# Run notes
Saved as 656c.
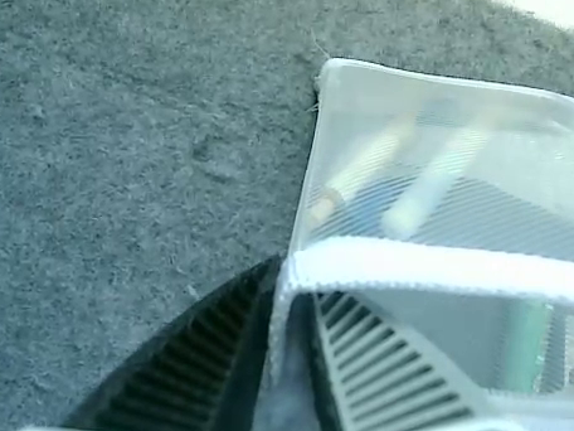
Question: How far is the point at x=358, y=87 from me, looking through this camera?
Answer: 28.6 cm from the camera.

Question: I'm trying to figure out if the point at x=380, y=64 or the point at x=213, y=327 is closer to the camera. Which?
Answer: The point at x=213, y=327 is closest.

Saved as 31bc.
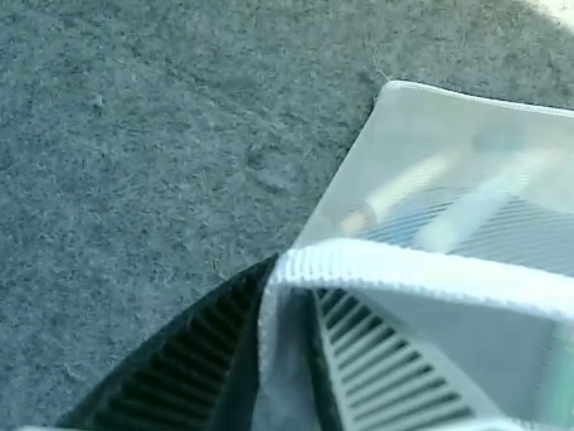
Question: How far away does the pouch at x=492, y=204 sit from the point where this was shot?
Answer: The pouch at x=492, y=204 sits about 26.7 cm away.

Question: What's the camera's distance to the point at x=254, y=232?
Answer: Roughly 27.8 cm from the viewpoint.

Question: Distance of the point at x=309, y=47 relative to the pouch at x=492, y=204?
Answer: Straight line: 12.1 cm.

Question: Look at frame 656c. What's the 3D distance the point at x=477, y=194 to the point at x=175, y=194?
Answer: I get 14.7 cm.

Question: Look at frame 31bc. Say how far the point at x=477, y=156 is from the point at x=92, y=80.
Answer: My estimate is 19.4 cm.

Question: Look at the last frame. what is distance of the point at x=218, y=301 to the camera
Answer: The point at x=218, y=301 sits about 11.9 cm away.

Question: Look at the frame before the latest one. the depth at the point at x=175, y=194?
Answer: Roughly 28.1 cm.

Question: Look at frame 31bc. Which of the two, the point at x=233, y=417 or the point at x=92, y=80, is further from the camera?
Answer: I think the point at x=92, y=80.

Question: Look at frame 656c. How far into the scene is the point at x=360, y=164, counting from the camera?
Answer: It's roughly 27.1 cm from the lens.

